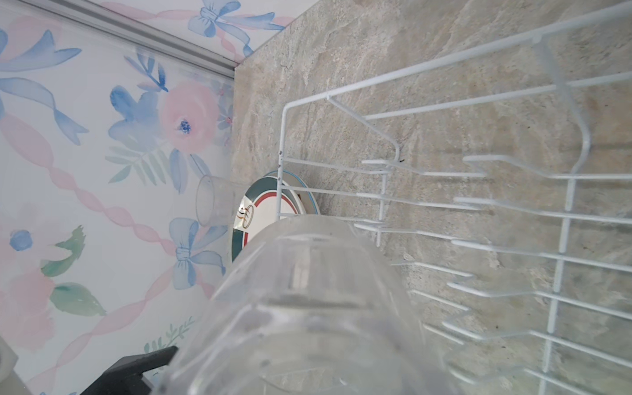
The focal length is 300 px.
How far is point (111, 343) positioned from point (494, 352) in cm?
60.8

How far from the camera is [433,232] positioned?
0.955 ft

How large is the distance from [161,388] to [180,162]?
63.5 cm

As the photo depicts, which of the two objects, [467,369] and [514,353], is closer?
[514,353]

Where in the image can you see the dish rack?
(550, 223)

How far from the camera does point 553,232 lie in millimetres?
223

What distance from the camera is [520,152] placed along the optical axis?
9.64 inches

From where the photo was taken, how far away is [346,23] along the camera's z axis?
40.8 centimetres

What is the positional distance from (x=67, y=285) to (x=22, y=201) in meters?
0.144

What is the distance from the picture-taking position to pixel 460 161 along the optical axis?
0.919 feet

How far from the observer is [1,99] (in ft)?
1.486

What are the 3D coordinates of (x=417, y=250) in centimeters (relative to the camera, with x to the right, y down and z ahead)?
(10.1, 5.1, 30.2)

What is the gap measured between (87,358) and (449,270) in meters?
0.606

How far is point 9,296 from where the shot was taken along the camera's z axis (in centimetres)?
44.0

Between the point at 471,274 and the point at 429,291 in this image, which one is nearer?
the point at 471,274

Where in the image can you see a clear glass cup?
[309, 330]

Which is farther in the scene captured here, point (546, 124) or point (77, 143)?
point (77, 143)

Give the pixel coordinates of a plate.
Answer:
(254, 209)

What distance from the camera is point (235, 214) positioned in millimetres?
509

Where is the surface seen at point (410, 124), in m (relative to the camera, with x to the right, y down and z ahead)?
(0.098, -0.071, 0.322)
